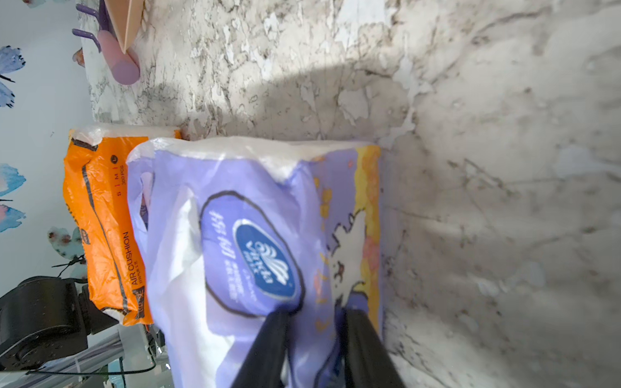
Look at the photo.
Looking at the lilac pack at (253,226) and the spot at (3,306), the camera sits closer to the lilac pack at (253,226).
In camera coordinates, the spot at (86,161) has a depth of 7 inches.
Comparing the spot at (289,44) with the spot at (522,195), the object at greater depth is the spot at (289,44).
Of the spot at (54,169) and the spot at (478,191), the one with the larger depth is the spot at (54,169).
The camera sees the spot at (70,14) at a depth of 21 inches.
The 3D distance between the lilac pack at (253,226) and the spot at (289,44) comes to 4 inches.
